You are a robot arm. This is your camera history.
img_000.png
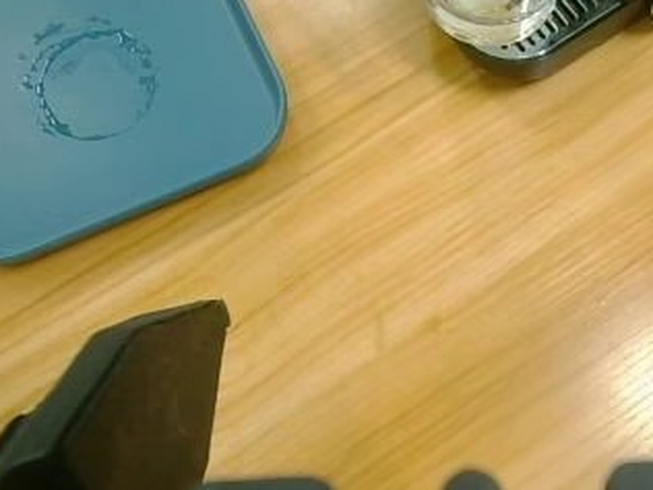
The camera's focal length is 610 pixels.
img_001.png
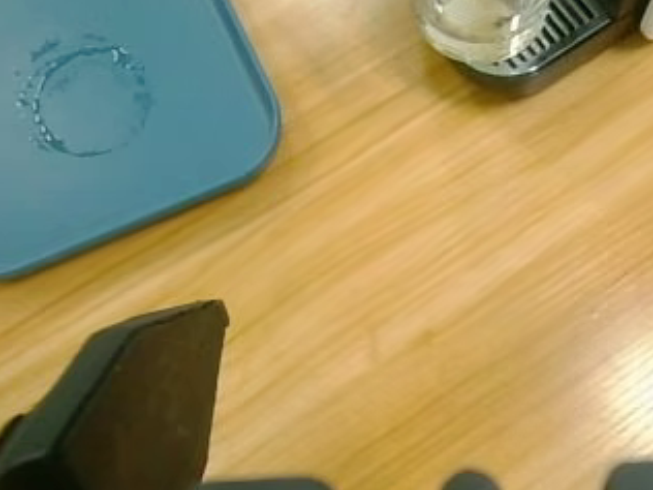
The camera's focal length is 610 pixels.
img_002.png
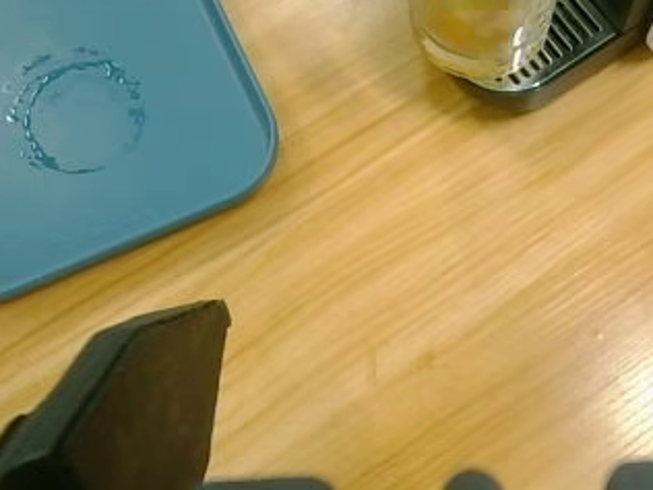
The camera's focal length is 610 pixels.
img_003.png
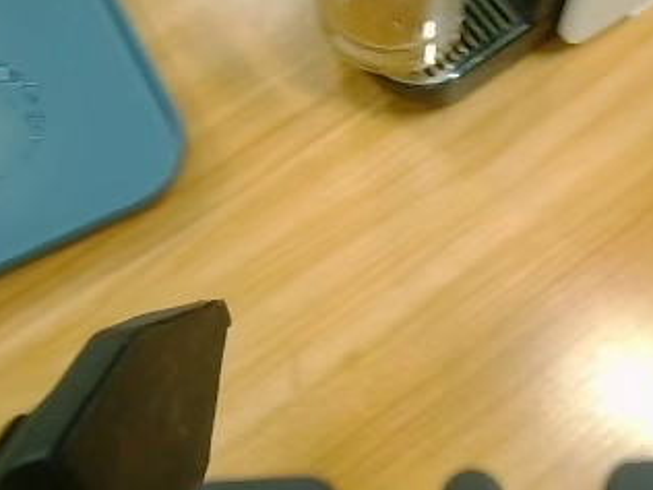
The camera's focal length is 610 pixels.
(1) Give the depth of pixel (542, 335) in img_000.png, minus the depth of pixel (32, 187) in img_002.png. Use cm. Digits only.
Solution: -6.1
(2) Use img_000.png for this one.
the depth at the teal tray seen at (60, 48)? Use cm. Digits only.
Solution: 35.4
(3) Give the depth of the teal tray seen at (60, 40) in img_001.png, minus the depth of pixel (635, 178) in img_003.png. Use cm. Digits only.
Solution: 7.2
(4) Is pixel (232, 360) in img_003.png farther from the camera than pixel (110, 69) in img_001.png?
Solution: no
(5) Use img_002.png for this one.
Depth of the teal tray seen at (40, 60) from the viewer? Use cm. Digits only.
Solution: 35.3
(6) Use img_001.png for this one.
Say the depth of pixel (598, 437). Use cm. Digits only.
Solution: 24.9
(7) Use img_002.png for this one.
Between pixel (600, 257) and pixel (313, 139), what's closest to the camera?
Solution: pixel (600, 257)
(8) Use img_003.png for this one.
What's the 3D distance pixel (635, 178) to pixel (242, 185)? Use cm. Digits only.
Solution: 19.0
